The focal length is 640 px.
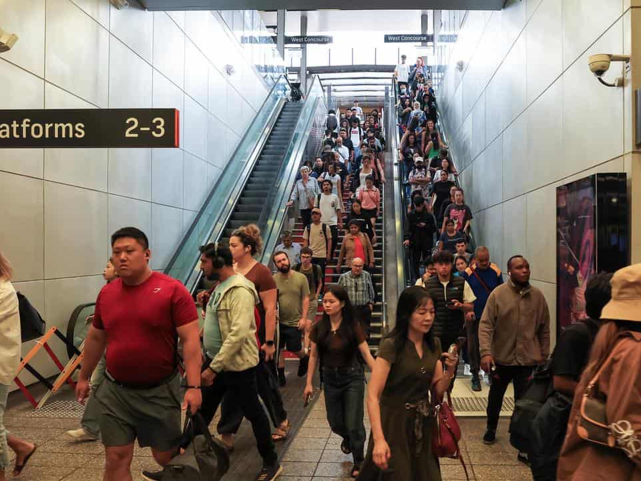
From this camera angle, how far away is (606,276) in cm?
299

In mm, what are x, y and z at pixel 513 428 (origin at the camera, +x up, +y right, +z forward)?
(-1013, 1039, 3417)

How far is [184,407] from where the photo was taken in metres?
3.65

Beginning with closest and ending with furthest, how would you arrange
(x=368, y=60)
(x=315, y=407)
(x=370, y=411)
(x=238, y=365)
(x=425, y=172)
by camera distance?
(x=370, y=411) < (x=238, y=365) < (x=315, y=407) < (x=425, y=172) < (x=368, y=60)

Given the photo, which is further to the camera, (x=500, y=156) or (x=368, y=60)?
(x=368, y=60)

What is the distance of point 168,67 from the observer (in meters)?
12.4

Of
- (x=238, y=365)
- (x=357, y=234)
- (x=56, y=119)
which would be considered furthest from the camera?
(x=357, y=234)

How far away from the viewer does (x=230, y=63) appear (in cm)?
1649

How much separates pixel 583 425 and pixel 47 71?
26.0 ft

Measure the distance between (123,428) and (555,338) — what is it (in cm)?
532

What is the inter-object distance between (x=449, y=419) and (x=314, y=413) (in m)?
3.60

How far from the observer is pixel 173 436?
374 centimetres

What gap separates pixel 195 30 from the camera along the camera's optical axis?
45.7 ft

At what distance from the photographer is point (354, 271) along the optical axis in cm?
881

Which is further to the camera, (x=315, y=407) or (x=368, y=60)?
(x=368, y=60)

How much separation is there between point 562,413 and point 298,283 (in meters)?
5.54

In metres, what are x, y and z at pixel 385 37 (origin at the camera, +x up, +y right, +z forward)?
(9.60, 3.08, 30.13)

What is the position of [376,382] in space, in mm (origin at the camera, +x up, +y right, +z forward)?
(-743, 296, 3344)

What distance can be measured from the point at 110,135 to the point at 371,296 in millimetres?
4575

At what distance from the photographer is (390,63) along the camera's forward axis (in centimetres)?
3655

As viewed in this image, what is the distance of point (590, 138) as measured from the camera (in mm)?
6518

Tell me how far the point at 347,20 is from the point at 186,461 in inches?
1326
